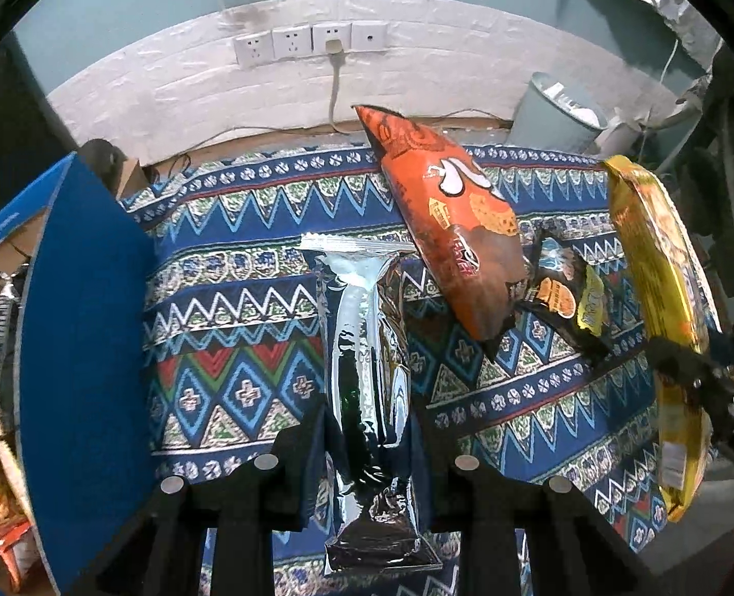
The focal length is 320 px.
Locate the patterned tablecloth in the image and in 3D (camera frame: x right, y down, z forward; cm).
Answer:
(242, 303), at (-7.9, 0.3, 19.0)

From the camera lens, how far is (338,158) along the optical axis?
237 millimetres

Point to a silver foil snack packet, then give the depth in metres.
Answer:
(363, 345), 0.108 metres

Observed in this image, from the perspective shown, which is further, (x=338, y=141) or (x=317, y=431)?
(x=338, y=141)

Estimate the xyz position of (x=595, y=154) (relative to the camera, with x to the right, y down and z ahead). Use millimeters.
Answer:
(785, -514, 796)

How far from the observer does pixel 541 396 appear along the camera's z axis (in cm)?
20.0

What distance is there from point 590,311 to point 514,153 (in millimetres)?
166

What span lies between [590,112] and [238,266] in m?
0.87

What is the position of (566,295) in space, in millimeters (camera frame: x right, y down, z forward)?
(148, -5, 202)

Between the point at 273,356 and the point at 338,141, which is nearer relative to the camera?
the point at 273,356

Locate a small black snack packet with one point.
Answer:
(567, 298)

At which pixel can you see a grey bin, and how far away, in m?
[557, 113], 0.545 m

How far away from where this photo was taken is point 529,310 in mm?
219

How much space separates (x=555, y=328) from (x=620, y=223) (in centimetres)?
11.0

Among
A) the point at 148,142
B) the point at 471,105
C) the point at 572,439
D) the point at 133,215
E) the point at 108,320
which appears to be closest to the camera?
the point at 108,320

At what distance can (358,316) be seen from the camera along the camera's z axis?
4.37 inches

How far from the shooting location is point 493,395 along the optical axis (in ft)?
0.65

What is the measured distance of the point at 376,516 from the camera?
0.09 m

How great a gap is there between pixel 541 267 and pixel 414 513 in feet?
0.65

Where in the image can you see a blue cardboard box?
[83,334]

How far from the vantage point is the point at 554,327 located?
8.28 inches

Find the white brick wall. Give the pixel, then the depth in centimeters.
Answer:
[211,92], 57.7 centimeters

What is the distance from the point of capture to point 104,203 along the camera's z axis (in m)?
0.15
